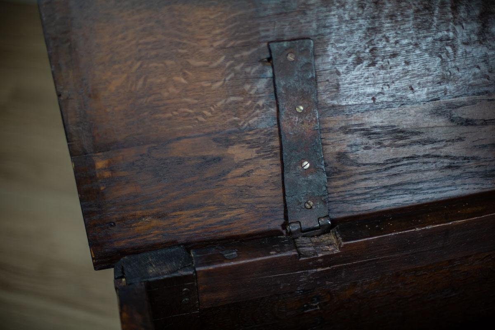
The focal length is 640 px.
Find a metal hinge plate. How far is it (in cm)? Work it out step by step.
Location: (300, 137)
Edge pixels: (291, 40), (310, 235)
Size in pixels = sqrt((310 - 291)**2 + (235 - 40)**2) = 196 px
Real size ~ 16.5 cm
Distance from the camera = focal length * real size / size in pixels = 640 * 16.5 / 196 = 53.9 cm
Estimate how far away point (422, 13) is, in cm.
55.3
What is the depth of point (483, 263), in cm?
62.1
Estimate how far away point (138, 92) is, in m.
0.516
